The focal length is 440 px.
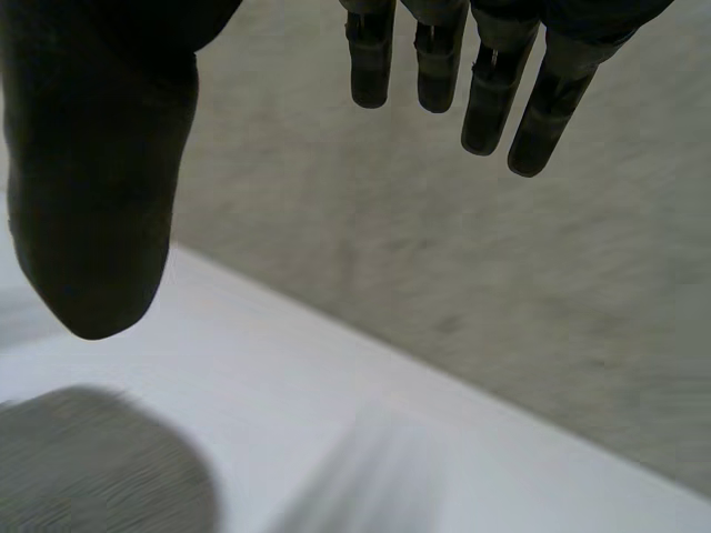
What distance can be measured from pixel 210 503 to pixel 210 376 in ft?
0.532

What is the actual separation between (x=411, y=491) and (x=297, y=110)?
55.0cm

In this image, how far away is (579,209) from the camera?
22.17 inches

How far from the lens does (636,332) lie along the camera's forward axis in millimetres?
558

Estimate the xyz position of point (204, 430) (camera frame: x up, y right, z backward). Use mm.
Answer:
(-158, -138, -411)

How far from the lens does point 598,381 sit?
0.580 meters

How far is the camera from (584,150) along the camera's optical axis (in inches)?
21.72

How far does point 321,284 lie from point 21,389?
40.9 cm

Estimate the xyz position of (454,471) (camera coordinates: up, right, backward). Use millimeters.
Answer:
(-216, 107, -451)

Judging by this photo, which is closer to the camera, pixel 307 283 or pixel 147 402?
pixel 147 402

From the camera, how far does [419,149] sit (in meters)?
0.626

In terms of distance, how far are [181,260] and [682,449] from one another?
775 millimetres

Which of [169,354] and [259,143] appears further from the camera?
[259,143]

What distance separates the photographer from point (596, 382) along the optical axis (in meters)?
0.582

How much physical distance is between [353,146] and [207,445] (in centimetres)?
45.3

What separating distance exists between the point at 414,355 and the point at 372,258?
16.2 cm

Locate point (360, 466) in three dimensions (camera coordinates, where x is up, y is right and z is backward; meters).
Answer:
(-0.198, 0.009, -0.423)

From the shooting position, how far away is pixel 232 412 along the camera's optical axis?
1.457 feet

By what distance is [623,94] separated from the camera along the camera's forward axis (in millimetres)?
529

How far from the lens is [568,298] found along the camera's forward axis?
22.87 inches
